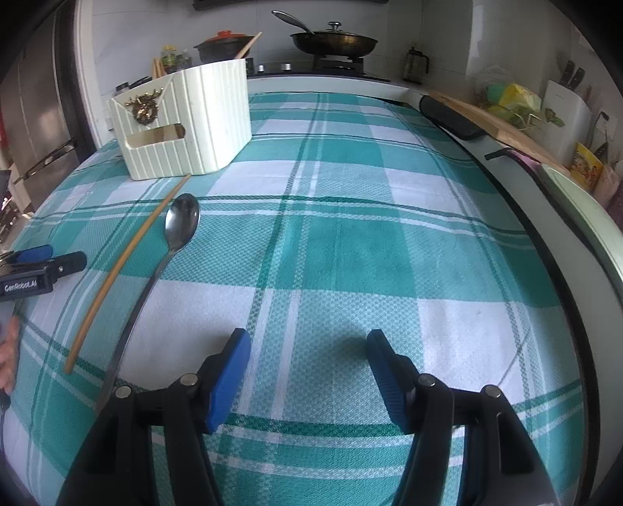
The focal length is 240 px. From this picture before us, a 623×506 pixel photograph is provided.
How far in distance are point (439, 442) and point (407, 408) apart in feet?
0.068

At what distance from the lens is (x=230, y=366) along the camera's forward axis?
0.086 m

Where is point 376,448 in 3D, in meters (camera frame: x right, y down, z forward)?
(0.032, 0.085, 0.086)

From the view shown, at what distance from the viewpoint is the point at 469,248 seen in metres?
0.167

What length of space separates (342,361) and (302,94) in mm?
642

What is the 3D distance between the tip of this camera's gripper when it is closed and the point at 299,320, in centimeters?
1.0

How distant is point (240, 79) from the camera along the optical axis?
0.214 meters

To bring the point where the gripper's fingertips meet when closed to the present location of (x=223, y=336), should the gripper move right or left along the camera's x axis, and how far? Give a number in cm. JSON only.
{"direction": "left", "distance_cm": 4.7}

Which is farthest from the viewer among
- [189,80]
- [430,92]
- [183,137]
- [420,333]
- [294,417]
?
[430,92]

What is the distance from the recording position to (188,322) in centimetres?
12.8

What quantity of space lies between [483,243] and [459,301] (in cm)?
8.1

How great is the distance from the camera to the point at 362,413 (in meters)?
0.098

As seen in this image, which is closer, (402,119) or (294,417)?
(294,417)

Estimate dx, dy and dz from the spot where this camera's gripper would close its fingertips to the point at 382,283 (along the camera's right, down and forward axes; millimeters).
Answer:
(47, -27, 17)

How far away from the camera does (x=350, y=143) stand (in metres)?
0.287

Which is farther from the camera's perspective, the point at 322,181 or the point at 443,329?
the point at 322,181

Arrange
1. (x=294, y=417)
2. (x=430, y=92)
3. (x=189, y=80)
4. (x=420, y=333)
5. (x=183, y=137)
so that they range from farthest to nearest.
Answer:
(x=430, y=92), (x=183, y=137), (x=189, y=80), (x=420, y=333), (x=294, y=417)

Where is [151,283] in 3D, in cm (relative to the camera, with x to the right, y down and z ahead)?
(-11.0, 1.1, 14.4)

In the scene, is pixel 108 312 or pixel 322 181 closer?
pixel 108 312

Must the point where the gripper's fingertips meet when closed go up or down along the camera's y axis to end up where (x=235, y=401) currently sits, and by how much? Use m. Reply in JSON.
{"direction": "down", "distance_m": 0.029}

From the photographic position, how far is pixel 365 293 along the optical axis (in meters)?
0.141

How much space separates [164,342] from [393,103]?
735 millimetres

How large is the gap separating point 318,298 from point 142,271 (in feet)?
0.439

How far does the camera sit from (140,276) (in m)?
0.148

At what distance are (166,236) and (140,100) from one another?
0.165 meters

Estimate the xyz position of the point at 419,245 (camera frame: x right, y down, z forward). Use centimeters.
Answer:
(8.5, -1.8, 16.8)

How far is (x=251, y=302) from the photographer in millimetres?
138
